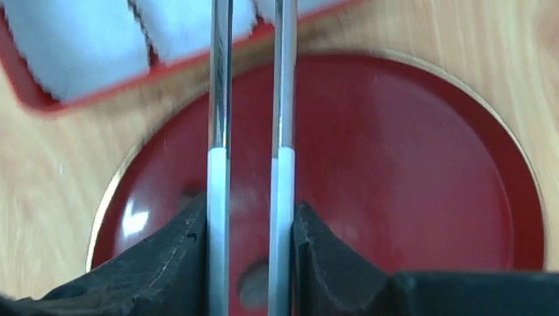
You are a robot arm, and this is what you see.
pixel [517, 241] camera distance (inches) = 13
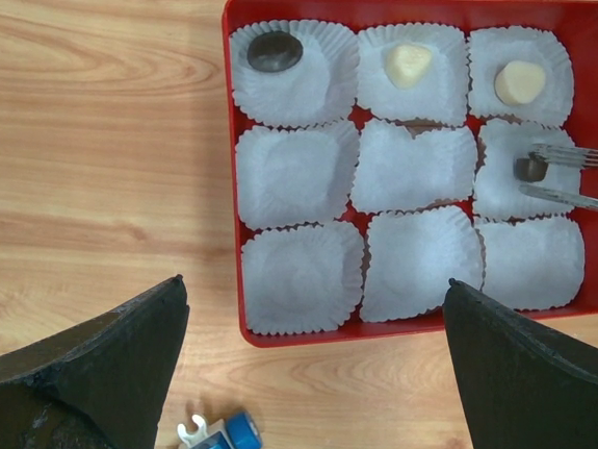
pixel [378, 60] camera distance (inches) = 12
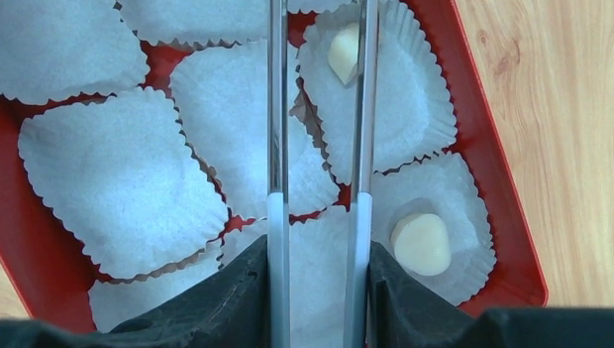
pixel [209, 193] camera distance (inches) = 8
